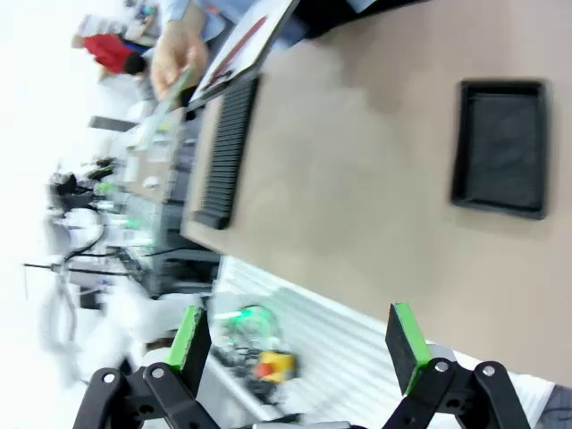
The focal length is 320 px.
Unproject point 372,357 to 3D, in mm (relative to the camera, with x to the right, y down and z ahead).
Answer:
(187, 300, 647)

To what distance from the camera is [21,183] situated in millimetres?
2858

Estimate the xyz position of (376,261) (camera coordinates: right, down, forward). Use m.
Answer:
(0.146, 0.067, 0.509)

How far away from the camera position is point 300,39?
739 mm

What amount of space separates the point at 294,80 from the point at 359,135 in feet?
0.92

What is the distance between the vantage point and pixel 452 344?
1.269ft

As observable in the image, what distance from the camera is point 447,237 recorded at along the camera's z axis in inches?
16.52

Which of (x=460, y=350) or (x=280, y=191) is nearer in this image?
(x=460, y=350)

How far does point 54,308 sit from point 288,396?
736 mm

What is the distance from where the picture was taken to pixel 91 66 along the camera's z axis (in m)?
3.16

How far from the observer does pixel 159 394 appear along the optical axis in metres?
0.08

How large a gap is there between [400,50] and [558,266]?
0.45 meters

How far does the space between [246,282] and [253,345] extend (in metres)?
0.21

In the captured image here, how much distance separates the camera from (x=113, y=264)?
2.38 m

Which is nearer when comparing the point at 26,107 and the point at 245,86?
the point at 245,86

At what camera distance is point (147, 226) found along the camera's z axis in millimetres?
1980

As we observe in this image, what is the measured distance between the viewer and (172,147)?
180.1cm

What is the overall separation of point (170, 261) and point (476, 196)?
2535mm

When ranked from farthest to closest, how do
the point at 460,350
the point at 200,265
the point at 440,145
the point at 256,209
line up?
the point at 200,265 → the point at 256,209 → the point at 440,145 → the point at 460,350

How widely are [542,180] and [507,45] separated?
223 mm

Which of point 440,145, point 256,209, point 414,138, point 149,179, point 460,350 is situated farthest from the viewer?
point 149,179

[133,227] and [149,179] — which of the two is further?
[133,227]

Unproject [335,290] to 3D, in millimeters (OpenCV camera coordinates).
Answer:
(88, 126, 568)
